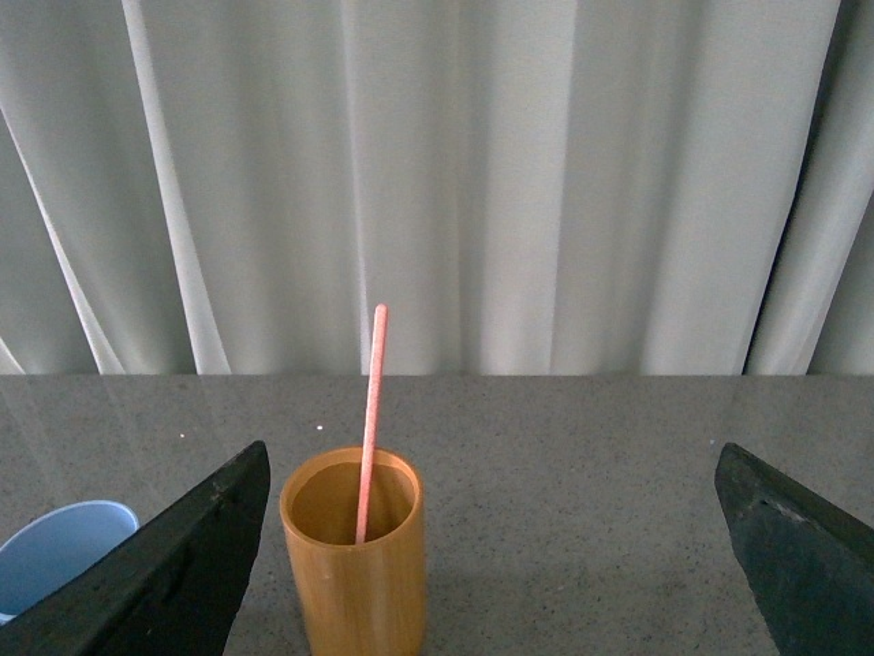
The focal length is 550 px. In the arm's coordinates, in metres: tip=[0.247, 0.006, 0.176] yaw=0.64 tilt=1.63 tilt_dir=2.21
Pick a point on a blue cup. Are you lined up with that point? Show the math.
Blue cup: pixel (62, 543)
Where the gripper would land if it went straight down: below the picture
Gap right in the picture ≈ -0.242 m
Gap up in the picture ≈ 0.156 m
Picture right, in the arm's axes = (cos(yaw), sin(yaw)) = (cos(0.64), sin(0.64)) = (0.802, 0.597)
Picture up, in the arm's axes = (-sin(yaw), cos(yaw)) = (-0.597, 0.802)
Move = gap right × picture right + gap up × picture up = -0.242 × (0.802, 0.597) + 0.156 × (-0.597, 0.802) = (-0.287, -0.019) m
Target = tip + move = (0.247, 0.006) + (-0.287, -0.019) = (-0.040, -0.013) m
Distance to move = √((-0.287)² + (-0.019)²) = 0.288 m
Lined up (within 0.02 m)? 0.288 ≥ 0.02, so no
